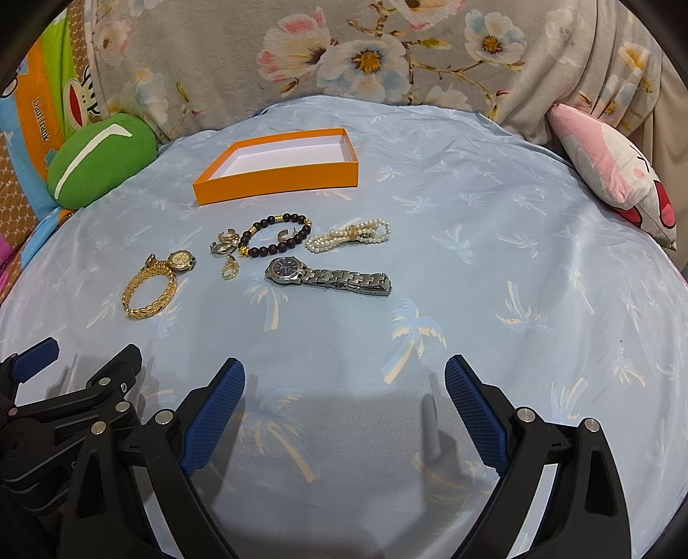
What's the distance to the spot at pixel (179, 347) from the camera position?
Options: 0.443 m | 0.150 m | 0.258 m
0.150 m

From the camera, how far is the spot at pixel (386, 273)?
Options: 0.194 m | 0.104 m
0.194 m

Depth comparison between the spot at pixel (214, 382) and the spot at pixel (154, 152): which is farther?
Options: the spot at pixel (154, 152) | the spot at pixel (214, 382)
the spot at pixel (154, 152)

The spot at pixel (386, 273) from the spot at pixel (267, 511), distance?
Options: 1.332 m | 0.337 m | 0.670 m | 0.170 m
0.170 m

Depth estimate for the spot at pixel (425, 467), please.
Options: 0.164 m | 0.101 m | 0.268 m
0.101 m

